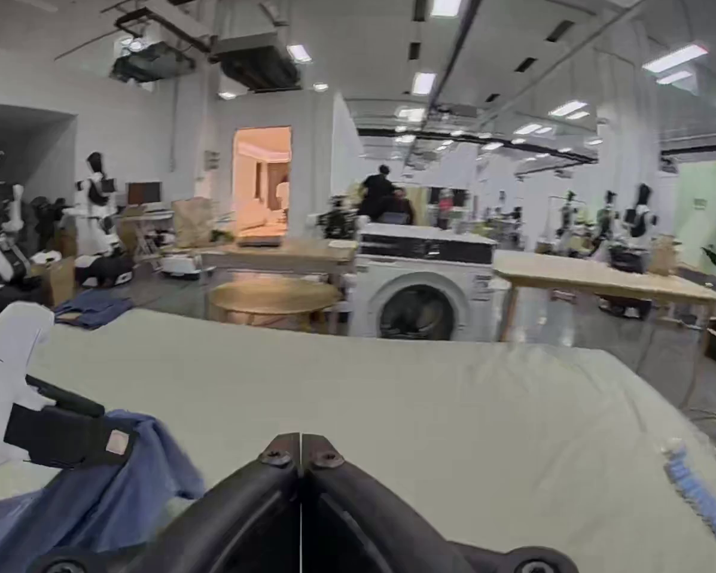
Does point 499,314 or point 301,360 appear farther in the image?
point 499,314

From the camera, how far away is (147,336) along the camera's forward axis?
842 mm

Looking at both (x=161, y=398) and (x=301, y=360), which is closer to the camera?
(x=161, y=398)

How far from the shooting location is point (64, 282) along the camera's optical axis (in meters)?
2.315

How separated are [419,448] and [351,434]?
12.2 cm

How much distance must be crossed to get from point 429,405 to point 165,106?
21.816ft

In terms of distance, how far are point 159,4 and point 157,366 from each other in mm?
4215

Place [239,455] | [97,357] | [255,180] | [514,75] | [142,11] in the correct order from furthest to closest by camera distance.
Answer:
[514,75], [255,180], [142,11], [97,357], [239,455]

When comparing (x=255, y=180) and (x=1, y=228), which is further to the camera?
(x=255, y=180)

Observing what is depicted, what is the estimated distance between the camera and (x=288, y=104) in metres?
5.664

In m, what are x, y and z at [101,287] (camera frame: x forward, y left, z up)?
(2.941, 2.730, -0.008)

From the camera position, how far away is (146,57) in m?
3.786

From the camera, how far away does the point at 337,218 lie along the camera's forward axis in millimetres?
2747

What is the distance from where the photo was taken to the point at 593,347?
8.352 feet

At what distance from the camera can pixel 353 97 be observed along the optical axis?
7855 millimetres

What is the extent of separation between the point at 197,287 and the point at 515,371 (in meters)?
3.359

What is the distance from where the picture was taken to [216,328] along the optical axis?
991 millimetres

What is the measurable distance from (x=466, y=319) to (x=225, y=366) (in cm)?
102.9

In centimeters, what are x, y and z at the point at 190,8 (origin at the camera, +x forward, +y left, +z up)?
(419.4, 272.8, 504.8)

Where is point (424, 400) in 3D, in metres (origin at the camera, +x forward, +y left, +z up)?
(0.694, -0.147, -0.240)

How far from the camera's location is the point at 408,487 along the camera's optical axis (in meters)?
0.451

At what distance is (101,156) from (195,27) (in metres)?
2.211

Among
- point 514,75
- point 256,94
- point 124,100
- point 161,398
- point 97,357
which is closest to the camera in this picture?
point 161,398
